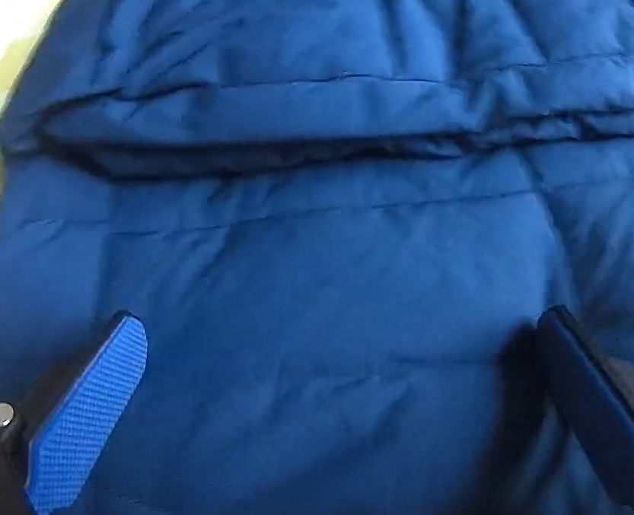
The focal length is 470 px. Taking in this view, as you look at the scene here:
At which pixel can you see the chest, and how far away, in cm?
(342,65), 12.2 cm

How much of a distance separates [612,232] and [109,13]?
178 mm

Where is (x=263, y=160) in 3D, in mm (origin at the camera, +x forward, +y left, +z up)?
(134, 16, 28)

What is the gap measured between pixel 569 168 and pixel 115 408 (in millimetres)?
138

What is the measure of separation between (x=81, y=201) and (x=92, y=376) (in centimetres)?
7.1

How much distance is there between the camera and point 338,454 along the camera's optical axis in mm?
99

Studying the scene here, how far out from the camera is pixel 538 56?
4.70 inches

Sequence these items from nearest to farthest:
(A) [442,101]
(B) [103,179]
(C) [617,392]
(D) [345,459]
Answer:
(C) [617,392], (D) [345,459], (A) [442,101], (B) [103,179]

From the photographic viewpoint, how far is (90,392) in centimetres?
8.6

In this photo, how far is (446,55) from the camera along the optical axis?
0.412 ft

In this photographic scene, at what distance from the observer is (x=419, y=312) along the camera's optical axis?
4.43 inches

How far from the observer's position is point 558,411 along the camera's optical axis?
9.8 centimetres

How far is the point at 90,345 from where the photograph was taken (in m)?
0.094

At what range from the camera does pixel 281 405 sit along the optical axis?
106 mm

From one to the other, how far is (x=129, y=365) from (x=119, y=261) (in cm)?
3.7

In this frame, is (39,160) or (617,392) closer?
(617,392)

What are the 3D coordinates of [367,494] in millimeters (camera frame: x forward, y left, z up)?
(94, -10, -53)

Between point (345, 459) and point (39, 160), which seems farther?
point (39, 160)
